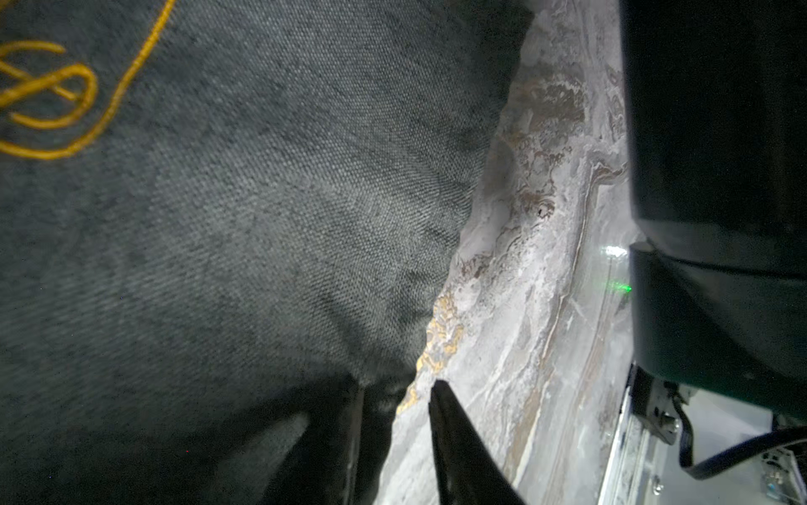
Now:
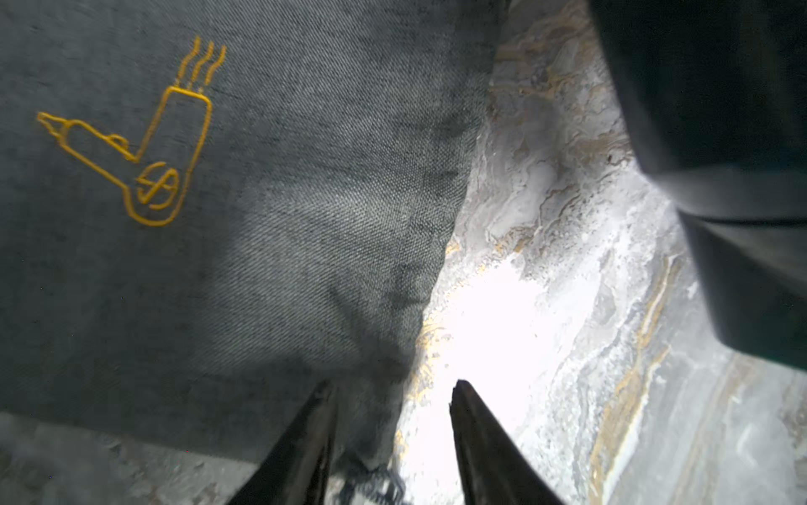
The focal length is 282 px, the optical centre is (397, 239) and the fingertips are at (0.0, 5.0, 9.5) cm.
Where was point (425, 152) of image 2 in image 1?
[440, 157]
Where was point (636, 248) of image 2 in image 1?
[546, 287]
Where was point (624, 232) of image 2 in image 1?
[541, 273]
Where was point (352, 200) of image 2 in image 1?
[377, 189]
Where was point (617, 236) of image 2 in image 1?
[537, 275]
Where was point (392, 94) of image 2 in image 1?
[412, 87]
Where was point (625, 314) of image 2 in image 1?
[535, 341]
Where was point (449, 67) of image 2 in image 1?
[472, 83]
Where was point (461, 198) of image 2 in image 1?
[470, 211]
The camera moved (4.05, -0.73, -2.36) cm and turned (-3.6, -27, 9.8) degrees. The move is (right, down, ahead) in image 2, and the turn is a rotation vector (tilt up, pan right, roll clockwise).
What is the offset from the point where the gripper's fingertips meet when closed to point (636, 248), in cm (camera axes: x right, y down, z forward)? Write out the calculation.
Same point in image 1: (546, 287)
Lens distortion: small
Without the rotation = (546, 287) rotated by (3.6, 27, -9.8) degrees = (804, 234)
Shift in x = 804 - 636 = 168 px
Pixels from centre = 804 - 397 = 407 px
Depth = (focal length * move right - pixels from centre * move ahead) / shift = (282 * 4.05 - 407 * (-2.36)) / 168 = (1142.1 - (-960.52)) / 168 = 2102.62 / 168 = 12.5 cm
Right of the camera = (x - centre x) * depth / focal length = (636 - 397) * 12.5 / 282 = 10.6 cm
Down from the camera = (y - centre y) * depth / focal length = (248 - 239) * 12.5 / 282 = 0.4 cm
Offset = (right, down, depth) - fingertips = (10.6, 0.4, 12.5) - (0.0, 5.0, 9.5) = (10.6, -4.6, 3.0) cm
Would closing now pinch that exact spot? no
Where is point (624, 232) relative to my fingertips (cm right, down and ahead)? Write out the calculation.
Same point in image 1: (541, 273)
Lens distortion: small
Without the rotation = (541, 273) rotated by (3.6, 27, -9.8) degrees = (789, 214)
Shift in x = 789 - 624 = 165 px
Pixels from centre = 789 - 397 = 392 px
Depth = (focal length * move right - pixels from centre * move ahead) / shift = (282 * 4.05 - 392 * (-2.36)) / 165 = (1142.1 - (-925.12)) / 165 = 2067.22 / 165 = 12.5 cm
Right of the camera = (x - centre x) * depth / focal length = (624 - 397) * 12.5 / 282 = 10.1 cm
Down from the camera = (y - centre y) * depth / focal length = (232 - 239) * 12.5 / 282 = -0.3 cm
Offset = (right, down, depth) - fingertips = (10.1, -0.3, 12.5) - (0.0, 5.0, 9.5) = (10.1, -5.3, 3.0) cm
Would closing now pinch that exact spot? no
